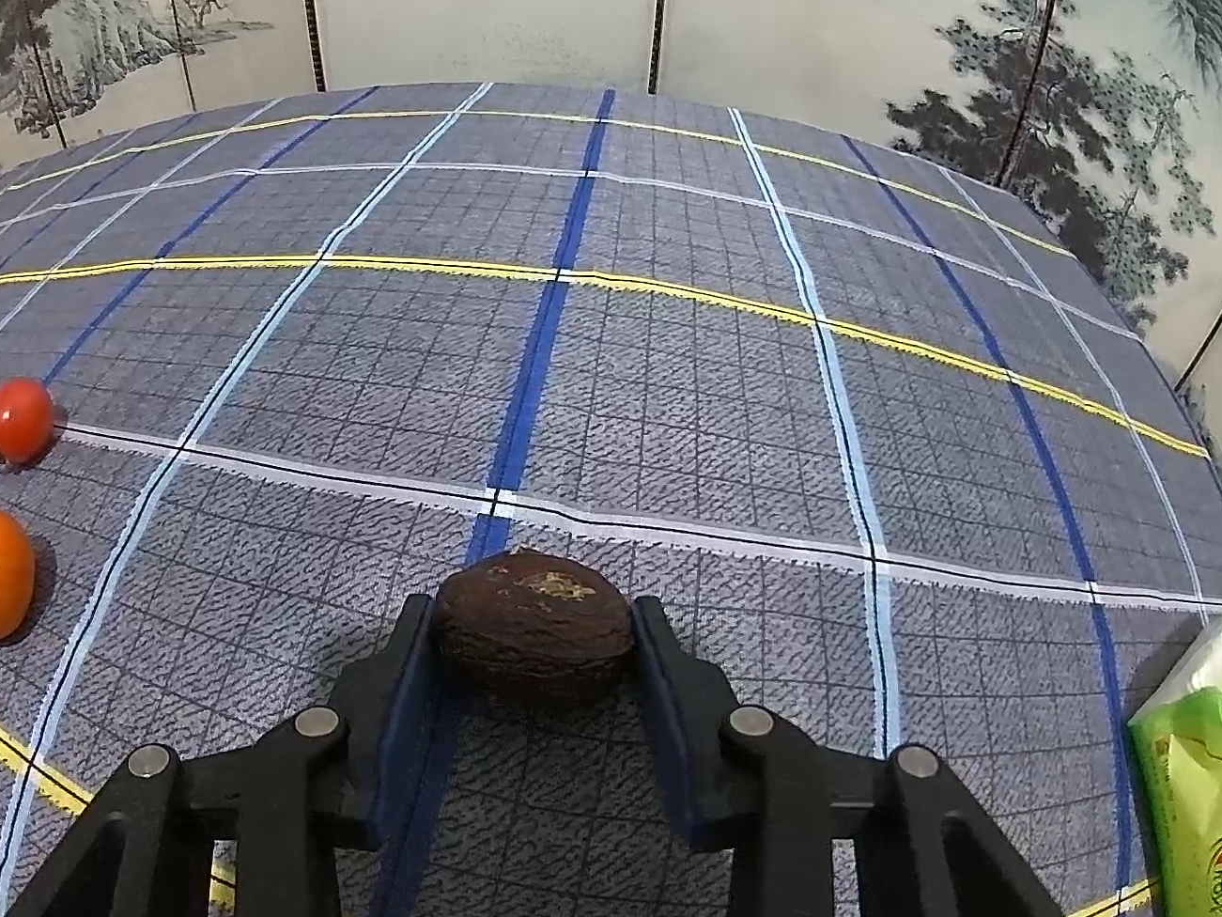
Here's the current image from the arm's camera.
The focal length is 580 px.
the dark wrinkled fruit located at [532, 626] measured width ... 4 centimetres
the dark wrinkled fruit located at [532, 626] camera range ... 11 centimetres
